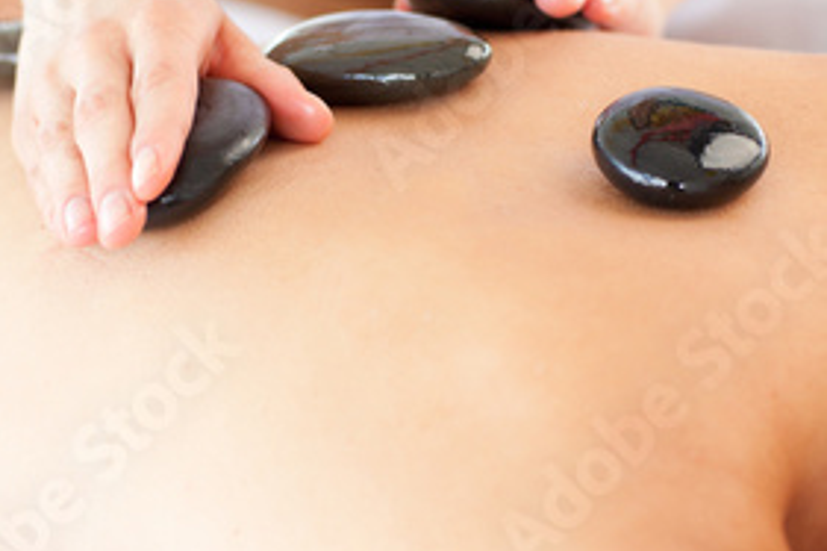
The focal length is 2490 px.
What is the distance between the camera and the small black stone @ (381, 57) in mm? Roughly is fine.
roughly 955 millimetres

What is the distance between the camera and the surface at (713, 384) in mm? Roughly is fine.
roughly 822 millimetres

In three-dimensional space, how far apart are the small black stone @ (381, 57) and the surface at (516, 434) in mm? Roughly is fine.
roughly 206 millimetres

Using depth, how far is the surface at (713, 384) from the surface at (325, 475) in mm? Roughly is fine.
roughly 132 millimetres

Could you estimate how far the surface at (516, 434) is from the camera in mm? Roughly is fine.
roughly 803 millimetres

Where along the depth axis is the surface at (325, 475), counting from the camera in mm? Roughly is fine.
roughly 817 millimetres

